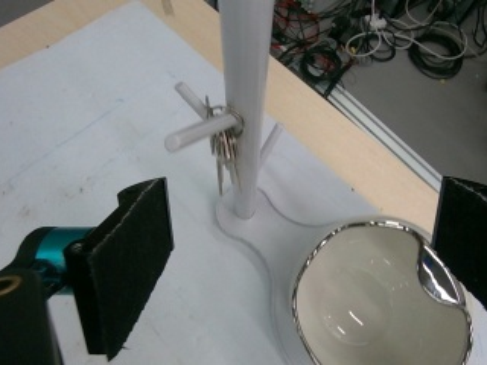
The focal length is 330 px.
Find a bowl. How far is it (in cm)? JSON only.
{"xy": [381, 314], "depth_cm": 30.7}
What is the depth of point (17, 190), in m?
0.34
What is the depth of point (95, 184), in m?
0.35
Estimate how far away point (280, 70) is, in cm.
44.9
